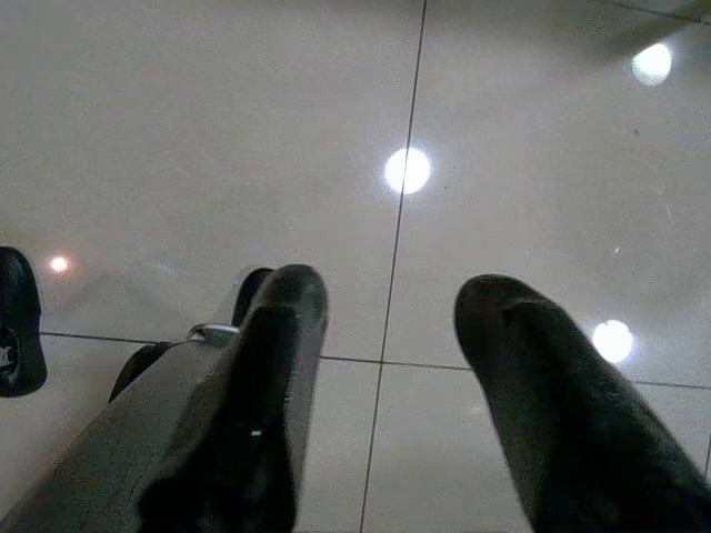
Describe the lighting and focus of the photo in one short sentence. Bright lights reflect as glowing spots, while the dark shapes in the foreground look blurry and the image is a bit grainy.
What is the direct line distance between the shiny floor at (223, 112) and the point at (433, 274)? Around 0.367 m.
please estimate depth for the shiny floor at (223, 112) Around 0.597 m.
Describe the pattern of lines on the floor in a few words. Thin dark lines between large tiles
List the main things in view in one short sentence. Two dark gripper fingers, a grey object with dark wheel-like parts at the lower left, and a dark object at the left edge are seen over a tiled floor.
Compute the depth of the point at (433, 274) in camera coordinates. Around 0.655 m.
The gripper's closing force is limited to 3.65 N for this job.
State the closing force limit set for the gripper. 3.65 N
